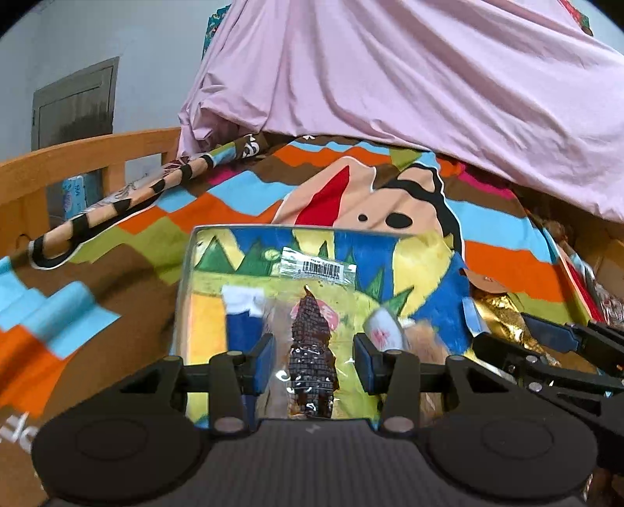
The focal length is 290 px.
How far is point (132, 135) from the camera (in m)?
0.418
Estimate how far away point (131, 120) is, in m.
0.908
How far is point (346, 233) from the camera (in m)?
0.371
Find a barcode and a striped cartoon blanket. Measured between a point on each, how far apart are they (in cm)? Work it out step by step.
Barcode: at (328, 270), depth ≈ 19.4 cm
Striped cartoon blanket: at (87, 302), depth ≈ 18.4 cm
Difference in the image plane ≈ 19.8 cm
Depth difference = 19.4 − 18.4 = 1.0 cm
Total distance = √(difference in the image plane² + depth difference²) = √(19.8² + 1.0²) = 19.8 cm
